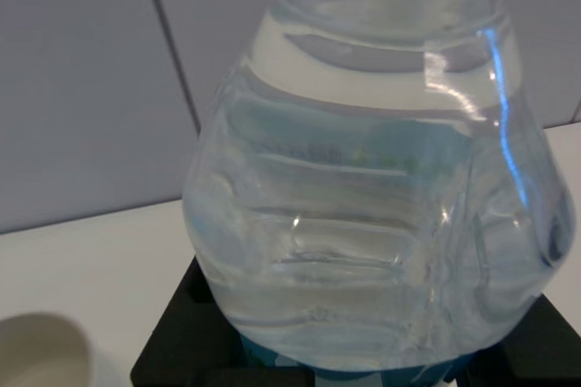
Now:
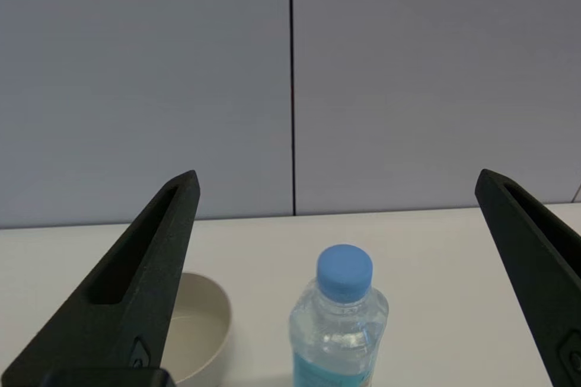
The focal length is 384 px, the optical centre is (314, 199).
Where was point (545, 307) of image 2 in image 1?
on the gripper
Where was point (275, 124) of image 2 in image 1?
[148, 69]
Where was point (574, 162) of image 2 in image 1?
[567, 68]
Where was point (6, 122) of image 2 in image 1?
out of view
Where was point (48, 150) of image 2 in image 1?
out of view
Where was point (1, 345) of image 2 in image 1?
out of view
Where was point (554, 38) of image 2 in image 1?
out of view
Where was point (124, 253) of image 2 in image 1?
on the gripper
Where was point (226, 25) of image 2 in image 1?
out of view
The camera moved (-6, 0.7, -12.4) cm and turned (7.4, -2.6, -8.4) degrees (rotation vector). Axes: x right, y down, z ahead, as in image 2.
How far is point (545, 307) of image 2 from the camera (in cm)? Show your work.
Match in image 1: it moves with the camera, so can't triangulate
Depth by eye ≈ 8.7 cm
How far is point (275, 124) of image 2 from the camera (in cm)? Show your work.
Match in image 1: (148, 69)
Lens distortion: small
Without the rotation = (148, 69) rotated by (-7.4, 2.6, 8.4) degrees = (190, 104)
Parallax in x = 190 - 275 = -85 px
Pixels from centre = 190 - 314 = -124 px
Depth = (focal length * move right - pixels from centre * move ahead) / parallax = (384 * (-6) - (-124) * (-12.4)) / (-85) = (-2304 - 1537.6) / (-85) = -3841.6 / (-85) = 45.2 cm
